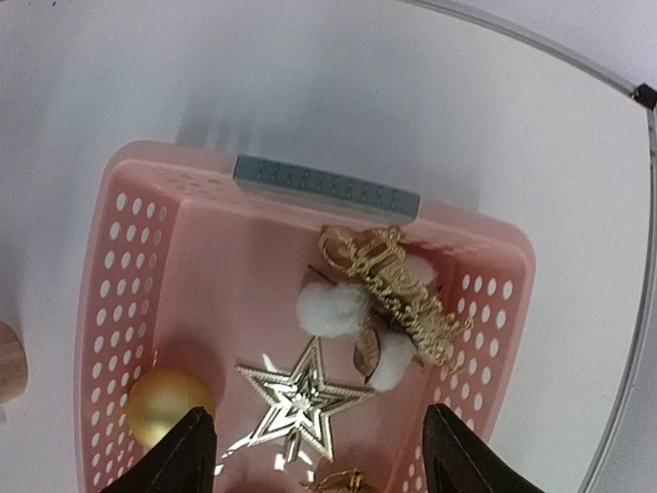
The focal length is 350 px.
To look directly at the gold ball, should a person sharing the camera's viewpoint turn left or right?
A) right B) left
B) left
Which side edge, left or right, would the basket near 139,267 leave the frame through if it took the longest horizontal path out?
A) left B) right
B) right
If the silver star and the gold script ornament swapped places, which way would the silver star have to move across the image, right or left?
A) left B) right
B) right
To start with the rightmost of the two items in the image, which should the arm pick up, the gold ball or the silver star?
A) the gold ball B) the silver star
B) the silver star
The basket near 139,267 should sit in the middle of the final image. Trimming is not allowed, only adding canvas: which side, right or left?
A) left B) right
A) left
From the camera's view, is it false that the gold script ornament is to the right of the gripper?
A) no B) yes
A) no
